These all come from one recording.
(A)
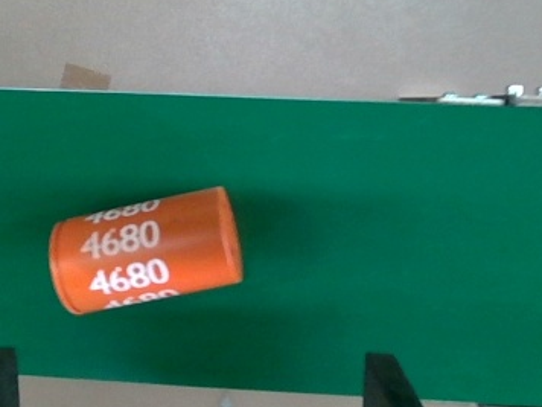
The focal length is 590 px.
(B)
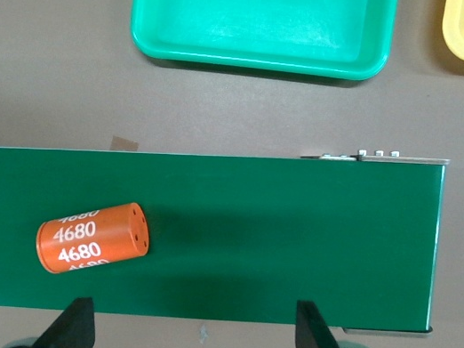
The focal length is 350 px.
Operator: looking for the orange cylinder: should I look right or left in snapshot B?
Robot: Left.
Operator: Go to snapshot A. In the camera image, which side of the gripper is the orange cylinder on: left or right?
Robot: Left.
